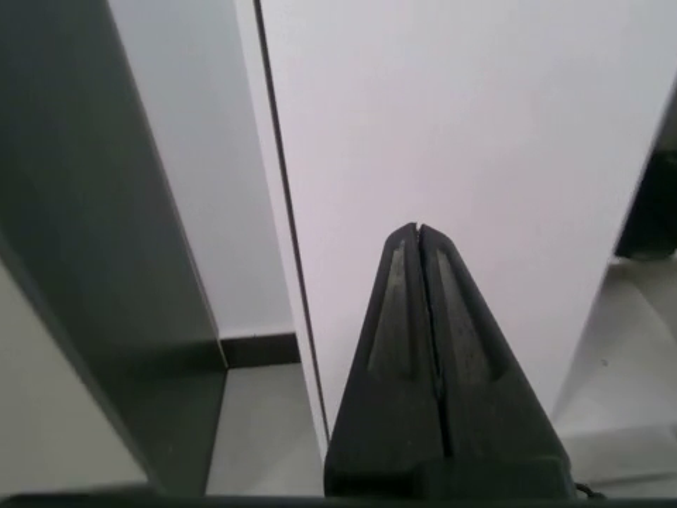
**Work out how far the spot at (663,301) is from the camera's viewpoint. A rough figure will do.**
61 cm

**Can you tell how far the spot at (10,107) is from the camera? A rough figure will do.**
35 cm

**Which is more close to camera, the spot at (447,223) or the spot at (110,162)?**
the spot at (447,223)

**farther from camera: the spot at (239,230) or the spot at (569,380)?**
the spot at (239,230)

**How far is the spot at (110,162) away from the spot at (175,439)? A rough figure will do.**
34 cm

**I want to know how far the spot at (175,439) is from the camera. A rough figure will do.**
58 cm

